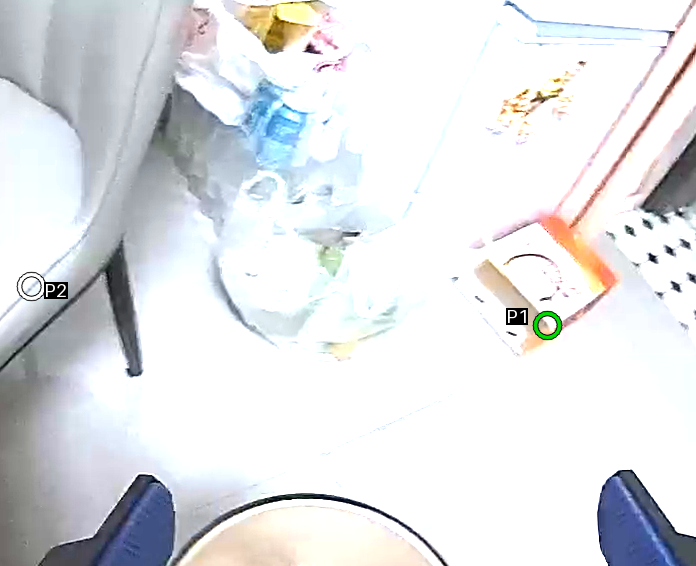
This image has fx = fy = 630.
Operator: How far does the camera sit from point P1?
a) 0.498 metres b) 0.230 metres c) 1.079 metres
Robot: c) 1.079 metres
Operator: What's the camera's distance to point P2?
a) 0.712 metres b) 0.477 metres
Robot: b) 0.477 metres
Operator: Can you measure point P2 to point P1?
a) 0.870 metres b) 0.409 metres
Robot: a) 0.870 metres
